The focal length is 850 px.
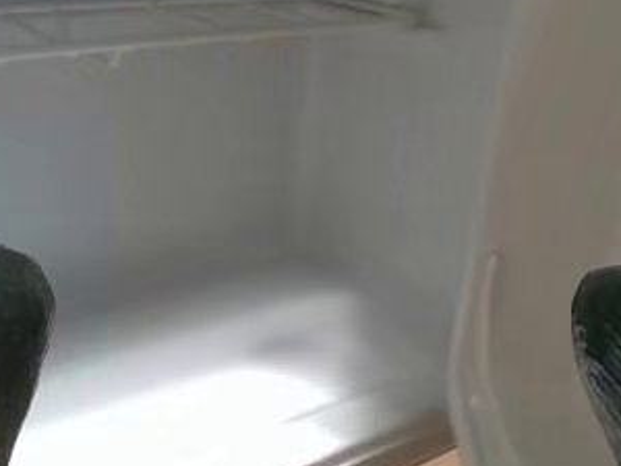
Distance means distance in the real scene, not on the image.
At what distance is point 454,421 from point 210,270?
18.3 cm

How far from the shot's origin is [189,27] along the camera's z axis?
437mm

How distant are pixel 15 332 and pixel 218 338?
401 millimetres

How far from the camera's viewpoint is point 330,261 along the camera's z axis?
0.565 m

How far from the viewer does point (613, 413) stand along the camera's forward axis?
97mm

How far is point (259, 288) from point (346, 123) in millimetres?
119

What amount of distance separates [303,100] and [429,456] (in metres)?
0.234

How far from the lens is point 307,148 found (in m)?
0.559

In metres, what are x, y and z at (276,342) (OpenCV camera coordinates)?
(-0.020, 0.063, 0.486)

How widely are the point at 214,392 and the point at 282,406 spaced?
3.7 centimetres

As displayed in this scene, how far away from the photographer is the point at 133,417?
1.366 ft

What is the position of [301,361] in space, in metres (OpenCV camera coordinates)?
(-0.006, 0.071, 0.473)

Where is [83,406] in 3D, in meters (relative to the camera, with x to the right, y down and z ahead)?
(-0.114, 0.087, 0.417)

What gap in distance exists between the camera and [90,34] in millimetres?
398

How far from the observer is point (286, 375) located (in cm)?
46.1

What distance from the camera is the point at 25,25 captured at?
0.393m

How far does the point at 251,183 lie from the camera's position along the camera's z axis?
548 millimetres
